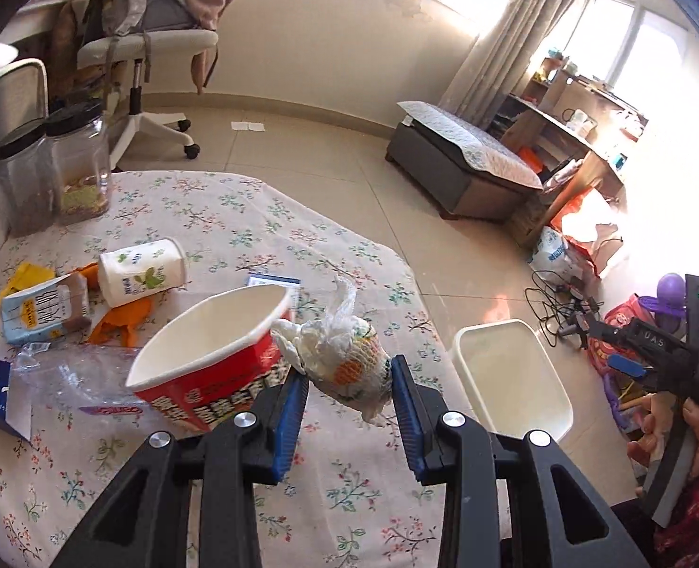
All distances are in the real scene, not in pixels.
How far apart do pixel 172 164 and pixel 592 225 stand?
1855mm

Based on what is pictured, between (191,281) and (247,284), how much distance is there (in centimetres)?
6.4

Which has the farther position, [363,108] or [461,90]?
[363,108]

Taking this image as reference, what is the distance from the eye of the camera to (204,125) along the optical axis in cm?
114.1

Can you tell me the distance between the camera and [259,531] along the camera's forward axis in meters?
0.156

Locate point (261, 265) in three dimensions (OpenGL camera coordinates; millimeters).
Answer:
(-105, 23, -334)

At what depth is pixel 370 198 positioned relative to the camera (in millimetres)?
1109

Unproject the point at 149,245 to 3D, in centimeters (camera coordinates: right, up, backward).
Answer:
(-18.8, 3.8, -22.6)

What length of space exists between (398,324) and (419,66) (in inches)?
71.63

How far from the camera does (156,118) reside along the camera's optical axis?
860 millimetres

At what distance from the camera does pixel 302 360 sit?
0.103 m

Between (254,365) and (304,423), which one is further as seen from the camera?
(304,423)

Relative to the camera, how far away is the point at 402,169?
145.7 centimetres

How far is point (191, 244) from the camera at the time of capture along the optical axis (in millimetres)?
317

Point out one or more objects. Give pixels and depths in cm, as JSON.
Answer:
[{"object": "noodle cup", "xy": [209, 359], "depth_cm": 14.6}]

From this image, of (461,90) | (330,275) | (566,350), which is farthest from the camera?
(461,90)

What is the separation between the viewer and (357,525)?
0.589 ft

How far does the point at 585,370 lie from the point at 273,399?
53.64 inches
